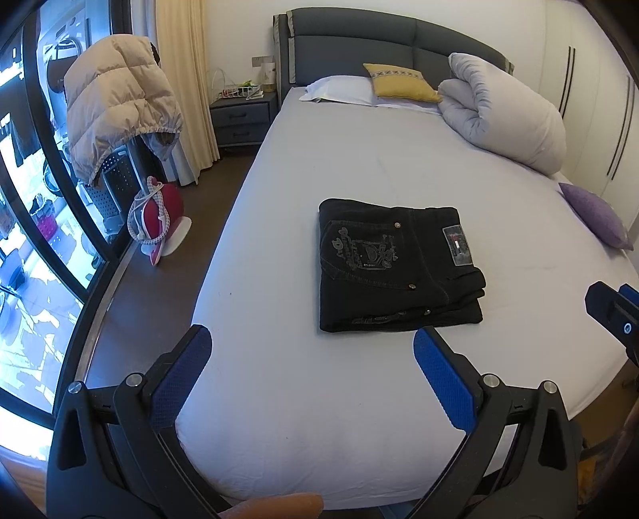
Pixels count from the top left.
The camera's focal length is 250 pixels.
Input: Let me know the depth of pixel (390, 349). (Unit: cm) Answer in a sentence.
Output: Pixel (390, 349) has a depth from the camera of 34.4 centimeters.
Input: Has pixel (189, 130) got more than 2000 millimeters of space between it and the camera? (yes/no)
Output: no
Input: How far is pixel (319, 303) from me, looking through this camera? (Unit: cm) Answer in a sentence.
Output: The camera sees pixel (319, 303) at a depth of 39.8 centimeters.
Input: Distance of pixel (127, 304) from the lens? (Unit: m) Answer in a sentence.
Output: The distance between the lens and pixel (127, 304) is 1.053 meters.
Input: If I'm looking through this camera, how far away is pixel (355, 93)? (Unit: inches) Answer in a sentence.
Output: Pixel (355, 93) sits 48.0 inches from the camera.
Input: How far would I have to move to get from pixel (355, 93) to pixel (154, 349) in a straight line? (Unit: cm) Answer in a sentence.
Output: The distance of pixel (355, 93) from pixel (154, 349) is about 173.6 centimeters.
